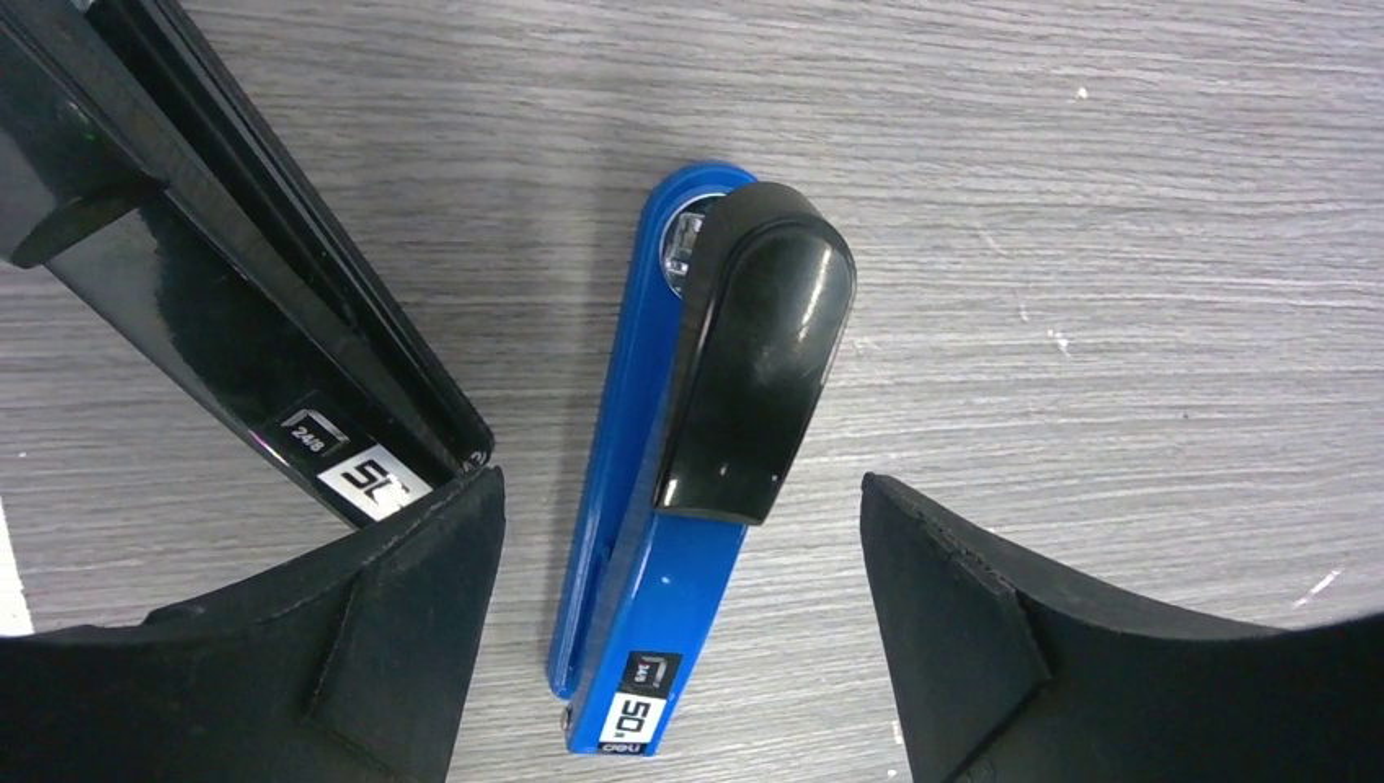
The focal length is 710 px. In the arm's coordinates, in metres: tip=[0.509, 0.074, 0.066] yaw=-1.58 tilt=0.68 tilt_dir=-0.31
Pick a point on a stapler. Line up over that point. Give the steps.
Stapler: at (653, 571)
Spot straight below the gripper: (679, 480)
Gap right in the image ~ -0.006 m
Gap up in the image ~ -0.021 m
Image right, in the arm's axes = (cos(yaw), sin(yaw)) = (cos(-1.58), sin(-1.58)) = (-0.009, -1.000)
Image up, in the arm's axes = (-sin(yaw), cos(yaw)) = (1.000, -0.009)
Move = gap right * image right + gap up * image up = -0.006 * (-0.009, -1.000) + (-0.021) * (1.000, -0.009) = (-0.021, 0.006) m
New position = tip + move = (0.509, 0.074) + (-0.021, 0.006) = (0.488, 0.080) m
Distance to move = sqrt((-0.021)**2 + 0.006**2) = 0.022 m
Lined up already (within 0.02 m)? 0.022 >= 0.02, so no
